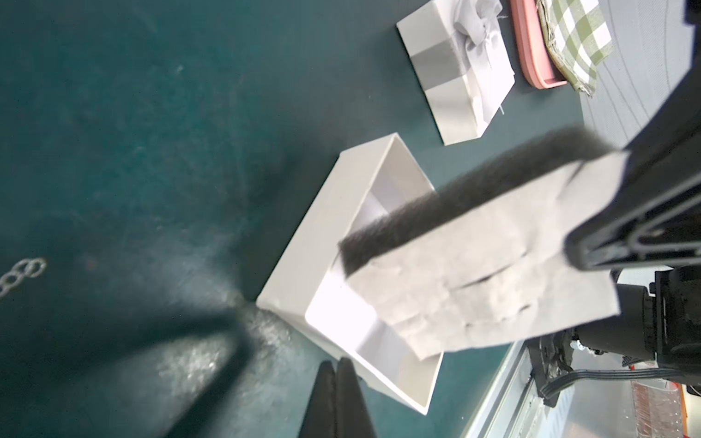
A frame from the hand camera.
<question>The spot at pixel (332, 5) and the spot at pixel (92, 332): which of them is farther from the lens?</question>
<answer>The spot at pixel (332, 5) lies farther out.</answer>
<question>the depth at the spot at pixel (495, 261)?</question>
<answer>9 centimeters, roughly.</answer>
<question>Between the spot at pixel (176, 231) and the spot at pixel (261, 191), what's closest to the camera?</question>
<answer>The spot at pixel (176, 231) is closer to the camera.</answer>
